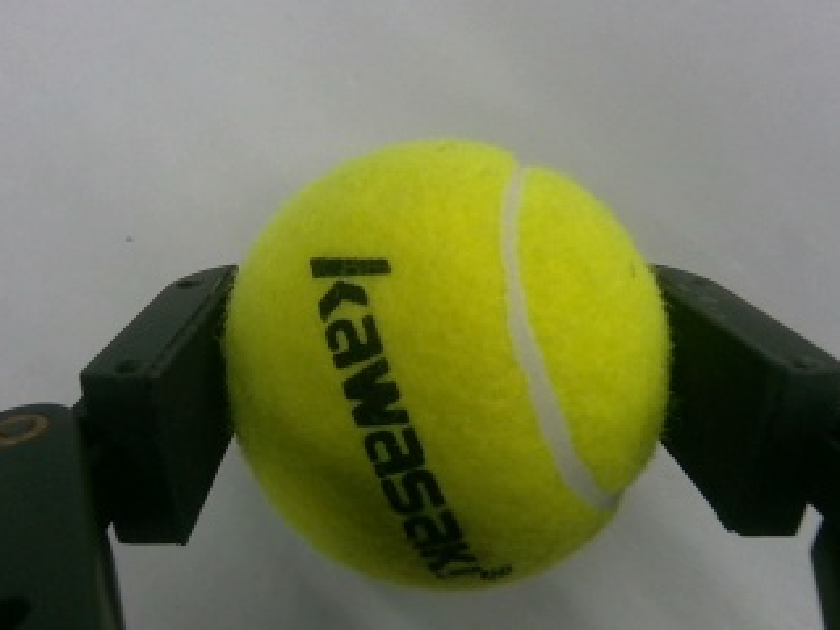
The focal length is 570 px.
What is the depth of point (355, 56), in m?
0.123
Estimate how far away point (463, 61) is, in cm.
12.4
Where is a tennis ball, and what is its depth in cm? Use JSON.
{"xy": [444, 342], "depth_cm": 6.7}
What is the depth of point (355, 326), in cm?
6.9
